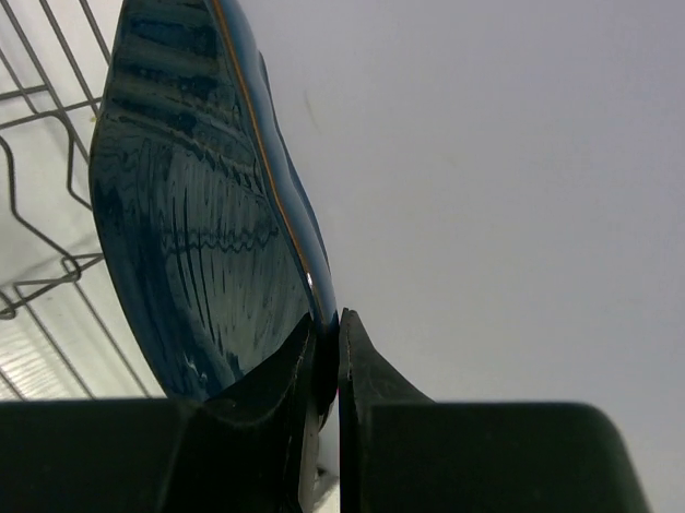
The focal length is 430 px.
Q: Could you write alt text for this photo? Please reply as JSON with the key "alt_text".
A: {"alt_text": "A glossy dark blue dish with a brownish rim line held between black gripper fingers, with a metal wire rack to the left and a plain pale surface behind."}
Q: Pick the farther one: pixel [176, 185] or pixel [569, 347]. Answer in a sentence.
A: Pixel [569, 347] is the more distant one.
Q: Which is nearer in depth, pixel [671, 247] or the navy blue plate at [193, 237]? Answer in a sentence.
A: The navy blue plate at [193, 237] is in front.
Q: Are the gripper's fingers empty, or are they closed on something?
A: Closed on something
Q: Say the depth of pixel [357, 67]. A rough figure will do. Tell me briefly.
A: Approximately 348 mm.
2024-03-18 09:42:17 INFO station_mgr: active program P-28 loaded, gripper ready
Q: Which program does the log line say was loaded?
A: P-28
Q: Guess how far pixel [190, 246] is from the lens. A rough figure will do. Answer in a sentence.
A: Its depth is about 185 mm.
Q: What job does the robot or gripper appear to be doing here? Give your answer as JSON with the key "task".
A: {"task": "moving a dish into or out of a wire rack"}
